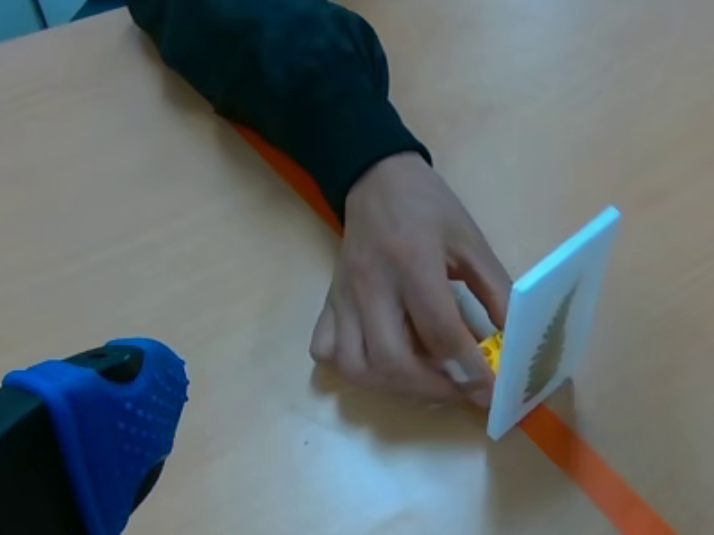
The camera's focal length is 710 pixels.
**What's the camera depth reading for the card at pixel (555,321)? Report lengths in inches. No need to be exact.**
11 inches.

**What's the camera depth reading for the surface at (629,18)? Report lengths in inches. No need to be exact.**
23 inches.

**What's the camera depth reading for the surface at (550,237)? Report lengths in inches. No need to be exact.**
16 inches.

**What's the camera depth reading for the surface at (280,52)? Report lengths in inches. No need to be exact.**
17 inches.

**What's the camera depth reading for the surface at (646,129)? Report lengths in inches. No need to be exact.**
19 inches.

**What's the camera depth reading for the surface at (473,408)? Report lengths in inches. No need to be exact.**
13 inches.

**Estimate the camera's range to the surface at (401,331). Report lengths in inches. No need to be exact.**
13 inches.

